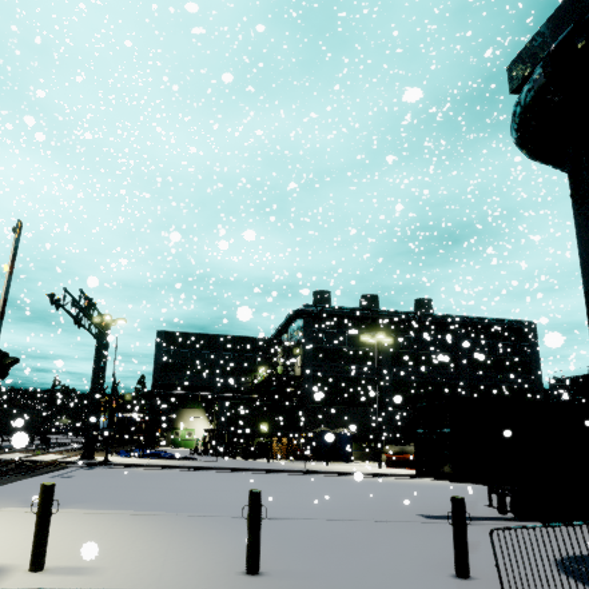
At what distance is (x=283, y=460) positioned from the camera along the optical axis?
123ft

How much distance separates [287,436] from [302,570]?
34.3m

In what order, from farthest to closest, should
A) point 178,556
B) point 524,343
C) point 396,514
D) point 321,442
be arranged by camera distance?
point 524,343 → point 321,442 → point 396,514 → point 178,556

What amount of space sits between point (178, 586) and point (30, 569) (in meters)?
2.12

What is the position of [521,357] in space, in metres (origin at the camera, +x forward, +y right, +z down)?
(47.09, 23.15, 6.94)

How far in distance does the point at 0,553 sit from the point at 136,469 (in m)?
18.6

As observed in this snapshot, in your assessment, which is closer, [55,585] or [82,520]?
[55,585]

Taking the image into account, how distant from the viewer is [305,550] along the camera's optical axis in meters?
7.30

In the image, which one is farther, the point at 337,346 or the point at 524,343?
the point at 524,343

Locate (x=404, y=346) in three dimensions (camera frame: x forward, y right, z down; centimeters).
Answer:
(4459, 1078, 562)

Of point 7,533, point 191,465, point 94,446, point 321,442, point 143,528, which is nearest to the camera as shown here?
point 7,533

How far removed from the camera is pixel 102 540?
698 cm

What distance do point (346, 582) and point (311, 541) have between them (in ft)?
7.81

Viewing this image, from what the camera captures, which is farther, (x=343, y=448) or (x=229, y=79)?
(x=343, y=448)

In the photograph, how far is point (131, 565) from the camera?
5.73m

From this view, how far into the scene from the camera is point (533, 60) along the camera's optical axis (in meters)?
10.4

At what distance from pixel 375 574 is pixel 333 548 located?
1540 millimetres

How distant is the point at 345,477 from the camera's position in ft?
82.4

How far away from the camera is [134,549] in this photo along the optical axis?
257 inches

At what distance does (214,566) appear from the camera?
599cm

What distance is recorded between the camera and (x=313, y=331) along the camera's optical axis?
1691 inches

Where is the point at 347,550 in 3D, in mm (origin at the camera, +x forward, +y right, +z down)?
(7535, 956, 4727)

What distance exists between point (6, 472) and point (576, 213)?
68.7 feet
